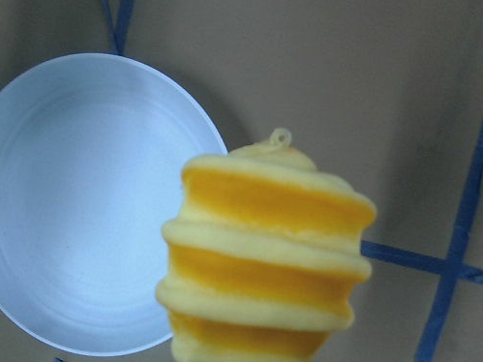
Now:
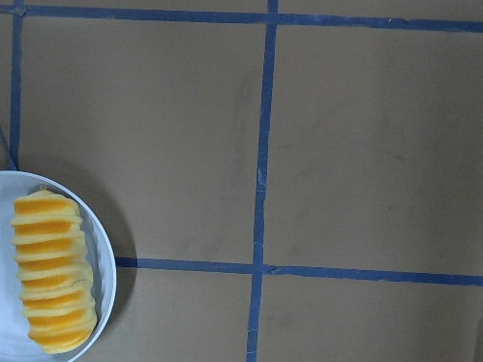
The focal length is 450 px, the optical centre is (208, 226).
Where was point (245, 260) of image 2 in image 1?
[434, 252]
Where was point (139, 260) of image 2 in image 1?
hidden
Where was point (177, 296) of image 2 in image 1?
hidden
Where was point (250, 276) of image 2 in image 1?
[437, 277]
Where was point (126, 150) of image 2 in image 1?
[284, 54]
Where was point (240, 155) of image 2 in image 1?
[464, 86]
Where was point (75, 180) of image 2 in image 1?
[199, 89]
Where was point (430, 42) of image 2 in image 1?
out of view
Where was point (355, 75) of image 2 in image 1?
out of view
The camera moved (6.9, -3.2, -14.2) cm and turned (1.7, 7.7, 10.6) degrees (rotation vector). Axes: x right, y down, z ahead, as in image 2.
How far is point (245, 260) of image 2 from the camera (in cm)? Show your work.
In image 1: (434, 252)
Lens distortion: small
Corrected for the turn = (434, 252) rotated by (-1.7, -7.7, -10.6) degrees = (365, 229)
Shift in x = 365 - 245 = 120 px
Pixels from centre = 365 - 208 = 157 px
Depth = (focal length * move right - pixels from centre * move ahead) / shift = (450 * 6.9 - 157 * (-14.2)) / 120 = (3105 - (-2229.4)) / 120 = 5334.4 / 120 = 44.5 cm
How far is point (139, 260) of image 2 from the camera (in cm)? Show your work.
In image 1: hidden, so can't triangulate
Estimated depth ~ 44.8 cm
